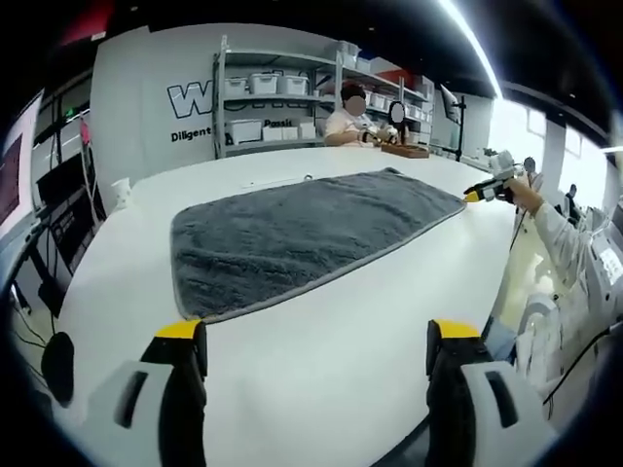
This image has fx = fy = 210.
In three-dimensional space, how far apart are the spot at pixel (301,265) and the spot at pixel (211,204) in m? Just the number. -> 0.28
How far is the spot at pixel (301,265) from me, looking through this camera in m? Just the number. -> 0.25
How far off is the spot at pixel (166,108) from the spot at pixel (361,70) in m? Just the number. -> 2.76
